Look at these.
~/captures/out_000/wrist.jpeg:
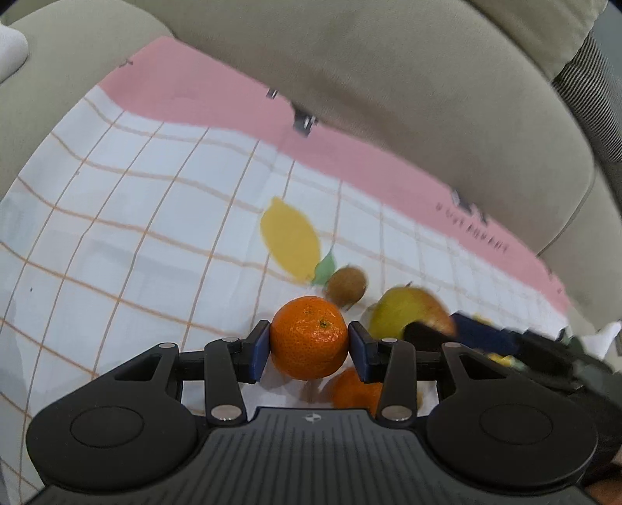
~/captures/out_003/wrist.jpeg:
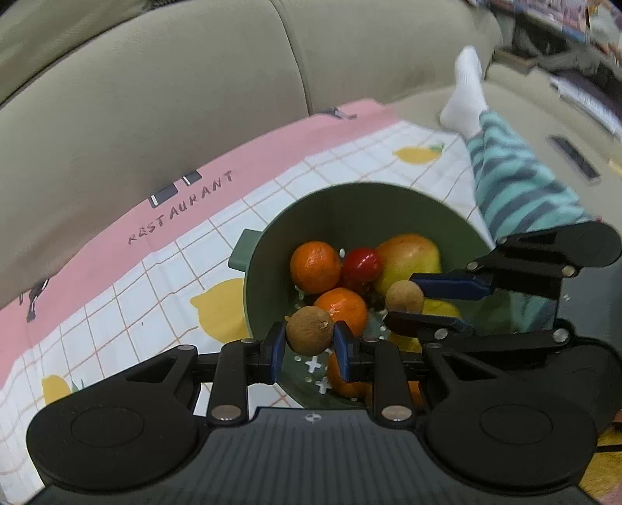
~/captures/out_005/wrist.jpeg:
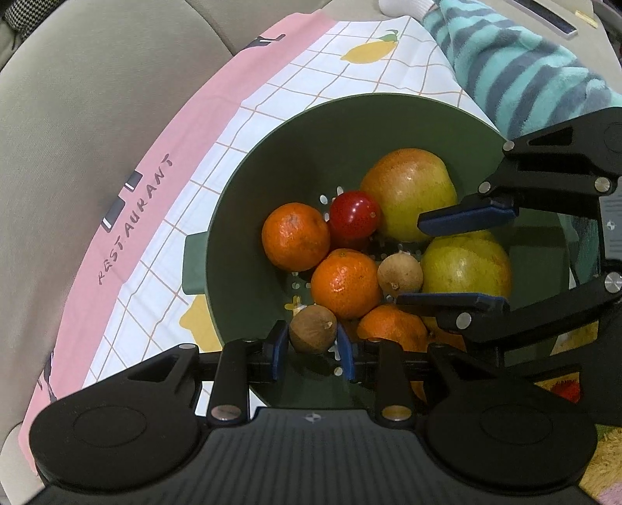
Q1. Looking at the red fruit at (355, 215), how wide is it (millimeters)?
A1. 31mm

